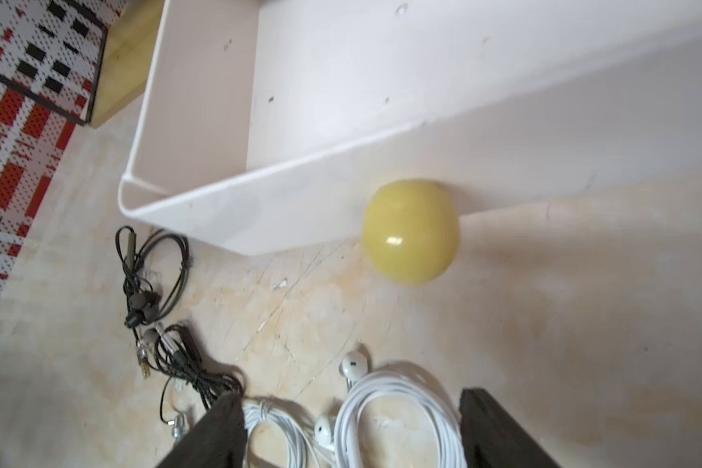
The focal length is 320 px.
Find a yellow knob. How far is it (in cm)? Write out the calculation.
Location: (411, 232)
Endpoints: (411, 180), (411, 284)
Apparent span = 284 - 180 = 104 px
Physical span: about 2.8 cm
Depth = focal length * physical span / apparent span = 320 * 2.8 / 104 = 8.6 cm
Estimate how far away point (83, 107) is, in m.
0.57
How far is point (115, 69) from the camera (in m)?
0.48
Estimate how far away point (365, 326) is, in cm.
20.1
